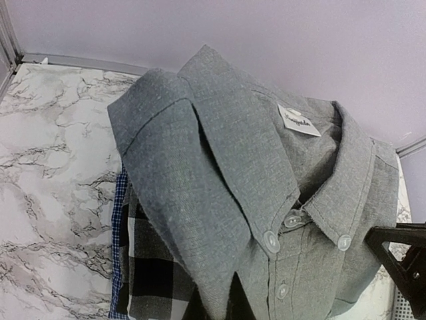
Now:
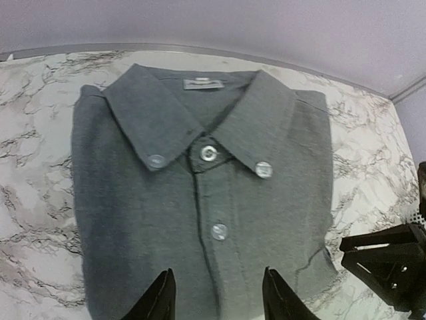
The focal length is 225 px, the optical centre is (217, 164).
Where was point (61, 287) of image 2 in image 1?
[75, 300]
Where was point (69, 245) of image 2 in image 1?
[89, 262]
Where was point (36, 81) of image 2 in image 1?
[71, 94]
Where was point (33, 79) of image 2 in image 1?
[68, 90]
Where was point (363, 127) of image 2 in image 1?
hidden
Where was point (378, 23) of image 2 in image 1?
[398, 85]
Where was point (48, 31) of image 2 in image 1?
[89, 44]
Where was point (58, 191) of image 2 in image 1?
[83, 209]
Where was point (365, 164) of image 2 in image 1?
hidden
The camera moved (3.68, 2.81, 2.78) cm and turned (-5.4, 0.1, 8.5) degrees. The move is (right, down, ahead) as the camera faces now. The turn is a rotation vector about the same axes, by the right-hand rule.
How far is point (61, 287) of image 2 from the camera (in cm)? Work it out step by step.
In image 1: (75, 300)
Lens distortion: too large to triangulate
Depth ≈ 20.8 cm
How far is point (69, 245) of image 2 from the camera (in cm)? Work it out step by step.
In image 1: (89, 262)
Lens distortion: too large to triangulate
Depth ≈ 23.0 cm
